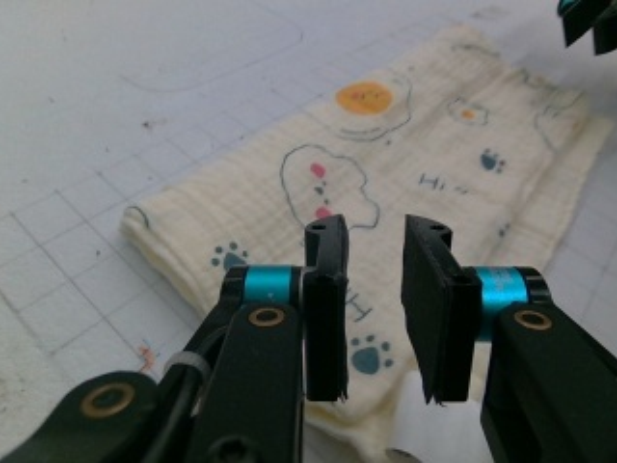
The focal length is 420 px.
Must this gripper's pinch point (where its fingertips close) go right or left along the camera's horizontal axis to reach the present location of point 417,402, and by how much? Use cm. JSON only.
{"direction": "right", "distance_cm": 2.3}

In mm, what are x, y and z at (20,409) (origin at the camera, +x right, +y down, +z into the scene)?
(-90, 56, 135)

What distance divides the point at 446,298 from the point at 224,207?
14.0cm

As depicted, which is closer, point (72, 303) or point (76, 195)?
point (72, 303)

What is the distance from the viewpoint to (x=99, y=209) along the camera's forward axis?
7.61 inches

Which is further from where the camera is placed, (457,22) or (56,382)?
(457,22)

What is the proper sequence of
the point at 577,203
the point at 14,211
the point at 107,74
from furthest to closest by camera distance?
1. the point at 107,74
2. the point at 577,203
3. the point at 14,211

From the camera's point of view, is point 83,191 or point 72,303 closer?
point 72,303

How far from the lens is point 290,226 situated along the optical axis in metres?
0.20

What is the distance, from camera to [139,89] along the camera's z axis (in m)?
0.26

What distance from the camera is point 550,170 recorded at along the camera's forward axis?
0.25 meters

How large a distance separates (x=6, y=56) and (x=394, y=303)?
27.5 centimetres

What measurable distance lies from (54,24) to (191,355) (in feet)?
1.06

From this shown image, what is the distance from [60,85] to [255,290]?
9.31 inches

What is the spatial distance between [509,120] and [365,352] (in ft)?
0.70

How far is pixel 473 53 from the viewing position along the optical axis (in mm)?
344

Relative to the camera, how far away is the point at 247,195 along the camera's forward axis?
20.3cm

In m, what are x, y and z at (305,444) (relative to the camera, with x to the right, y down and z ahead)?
(-0.001, 0.070, 0.137)

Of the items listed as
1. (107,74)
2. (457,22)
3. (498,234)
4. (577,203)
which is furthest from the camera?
(457,22)

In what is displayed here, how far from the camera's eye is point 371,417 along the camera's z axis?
0.474ft

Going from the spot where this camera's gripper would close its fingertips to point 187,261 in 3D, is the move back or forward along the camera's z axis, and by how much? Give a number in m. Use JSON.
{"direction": "forward", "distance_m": 0.054}

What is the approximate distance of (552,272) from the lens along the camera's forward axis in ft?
0.66

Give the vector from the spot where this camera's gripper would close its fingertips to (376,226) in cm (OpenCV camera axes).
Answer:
(1.7, -0.9, 9.5)

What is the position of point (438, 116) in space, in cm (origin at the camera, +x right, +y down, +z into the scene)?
(8.9, -7.8, 28.0)

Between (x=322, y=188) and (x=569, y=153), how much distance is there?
0.579 feet

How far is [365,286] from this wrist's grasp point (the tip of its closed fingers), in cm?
7.3

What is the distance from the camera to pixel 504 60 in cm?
34.7
